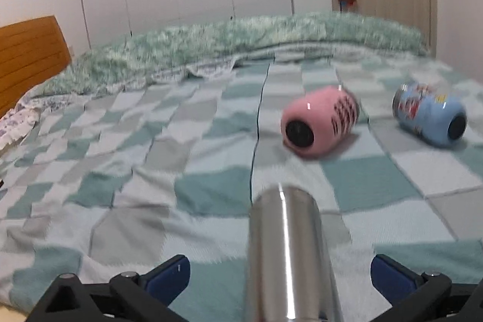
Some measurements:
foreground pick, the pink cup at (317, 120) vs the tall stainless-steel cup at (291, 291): The tall stainless-steel cup.
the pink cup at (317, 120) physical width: 0.080 metres.
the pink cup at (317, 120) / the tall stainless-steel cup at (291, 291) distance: 0.244 metres.
